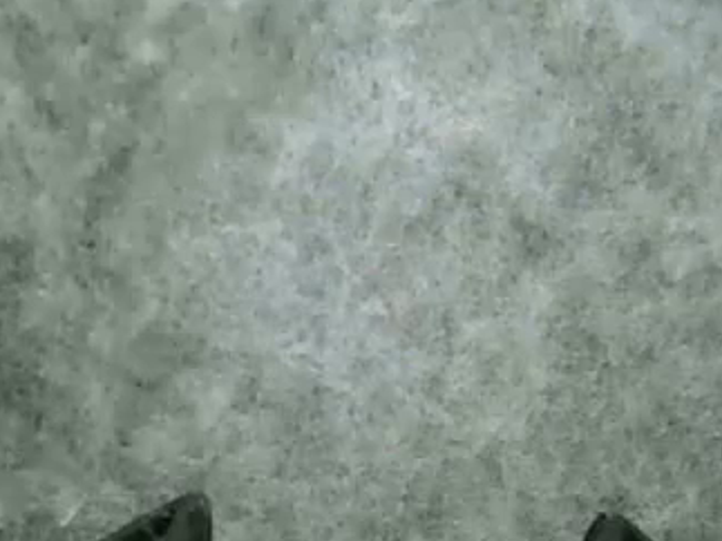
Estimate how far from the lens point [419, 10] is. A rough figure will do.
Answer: around 6 inches
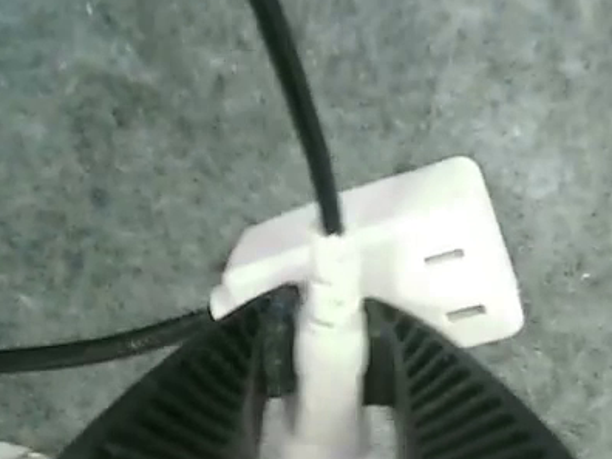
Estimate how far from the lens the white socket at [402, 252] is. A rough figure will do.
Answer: around 5 inches
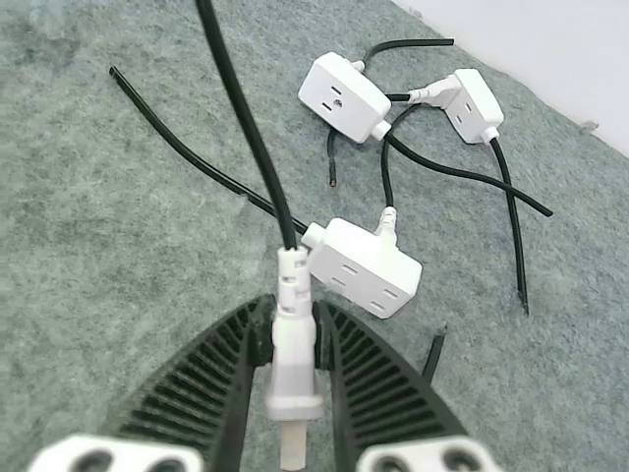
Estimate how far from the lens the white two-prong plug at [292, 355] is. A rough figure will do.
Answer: around 5 inches
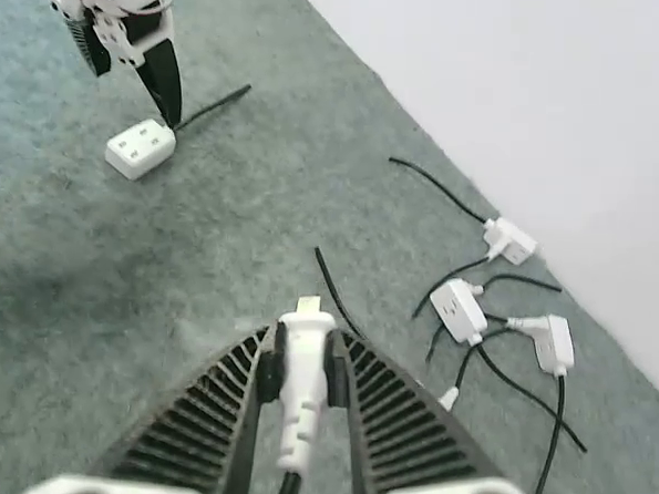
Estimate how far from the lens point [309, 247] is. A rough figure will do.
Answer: around 17 inches
